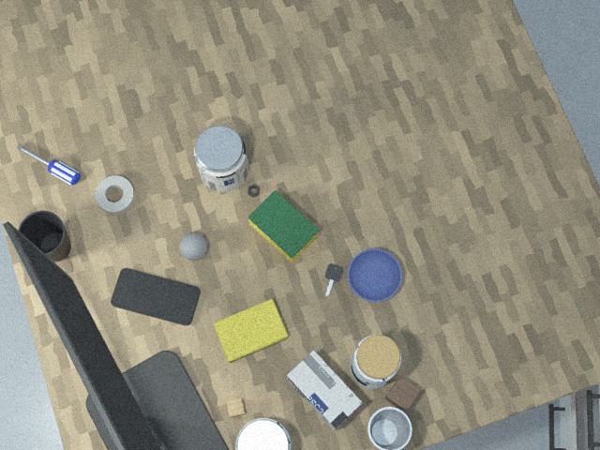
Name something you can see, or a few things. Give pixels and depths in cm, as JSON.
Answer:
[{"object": "key", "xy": [333, 275], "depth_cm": 153.2}, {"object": "block", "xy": [402, 395], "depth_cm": 144.1}]

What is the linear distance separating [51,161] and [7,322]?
752 millimetres

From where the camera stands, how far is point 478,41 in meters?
1.656

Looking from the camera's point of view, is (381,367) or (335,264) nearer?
(381,367)

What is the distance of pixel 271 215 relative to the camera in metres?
1.523

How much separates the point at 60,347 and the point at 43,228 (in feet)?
0.668

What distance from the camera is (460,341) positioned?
59.24 inches

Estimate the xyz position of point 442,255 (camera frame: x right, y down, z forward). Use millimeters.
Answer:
(245, 53, 1545)

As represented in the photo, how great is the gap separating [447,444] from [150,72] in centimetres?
110.6

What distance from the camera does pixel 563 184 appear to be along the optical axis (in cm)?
158.1

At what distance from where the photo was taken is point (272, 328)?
1.483m

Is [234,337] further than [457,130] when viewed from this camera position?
No

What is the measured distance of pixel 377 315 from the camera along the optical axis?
4.975 ft

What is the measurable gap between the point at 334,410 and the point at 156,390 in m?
0.298

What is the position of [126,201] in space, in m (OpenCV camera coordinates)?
(-0.301, -0.041, 1.551)

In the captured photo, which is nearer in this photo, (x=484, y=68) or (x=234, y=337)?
(x=234, y=337)

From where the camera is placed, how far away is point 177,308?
4.955ft

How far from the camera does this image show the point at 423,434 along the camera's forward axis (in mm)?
1463
